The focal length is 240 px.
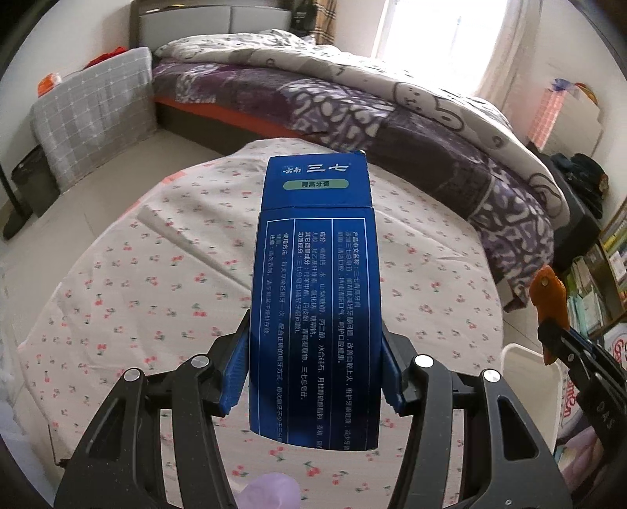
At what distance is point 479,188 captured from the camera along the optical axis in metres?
0.407

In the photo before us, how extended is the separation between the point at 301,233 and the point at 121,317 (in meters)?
0.259

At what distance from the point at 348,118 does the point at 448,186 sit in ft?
0.888

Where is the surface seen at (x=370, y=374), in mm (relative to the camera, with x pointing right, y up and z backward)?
(22, -47, -86)

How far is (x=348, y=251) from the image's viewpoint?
10.3cm

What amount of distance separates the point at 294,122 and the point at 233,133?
0.302m

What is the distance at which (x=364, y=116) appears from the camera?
0.470 meters

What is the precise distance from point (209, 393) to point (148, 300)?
23.3 centimetres

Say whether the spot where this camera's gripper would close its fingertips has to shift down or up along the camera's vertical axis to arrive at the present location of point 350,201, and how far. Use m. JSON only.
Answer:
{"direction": "up", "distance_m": 0.061}

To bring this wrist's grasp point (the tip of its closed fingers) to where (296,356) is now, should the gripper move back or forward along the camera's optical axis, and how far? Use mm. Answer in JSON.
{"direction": "back", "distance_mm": 39}

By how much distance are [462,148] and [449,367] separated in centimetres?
47.5

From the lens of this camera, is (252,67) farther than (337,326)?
Yes

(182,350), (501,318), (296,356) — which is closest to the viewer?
(296,356)

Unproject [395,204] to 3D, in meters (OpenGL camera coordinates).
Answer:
(0.139, 0.088, -0.389)

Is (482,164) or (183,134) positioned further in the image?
(183,134)

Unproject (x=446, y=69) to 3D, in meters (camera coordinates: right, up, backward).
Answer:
(1.291, 1.819, -1.550)

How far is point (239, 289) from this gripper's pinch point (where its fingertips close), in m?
0.160

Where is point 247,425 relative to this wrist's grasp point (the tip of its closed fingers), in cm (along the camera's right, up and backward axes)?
(-6.1, -12.3, -4.9)

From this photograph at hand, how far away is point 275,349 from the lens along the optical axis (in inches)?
3.70

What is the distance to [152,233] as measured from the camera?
28.8 cm

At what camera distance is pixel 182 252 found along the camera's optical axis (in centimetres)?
28.0

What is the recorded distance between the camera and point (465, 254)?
352 millimetres

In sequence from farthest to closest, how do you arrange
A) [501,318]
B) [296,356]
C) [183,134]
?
[183,134] > [501,318] > [296,356]

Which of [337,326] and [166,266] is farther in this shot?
[166,266]

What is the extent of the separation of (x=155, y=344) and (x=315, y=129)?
0.554 metres

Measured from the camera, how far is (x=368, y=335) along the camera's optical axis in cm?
9.2

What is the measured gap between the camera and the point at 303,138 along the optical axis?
0.570 meters
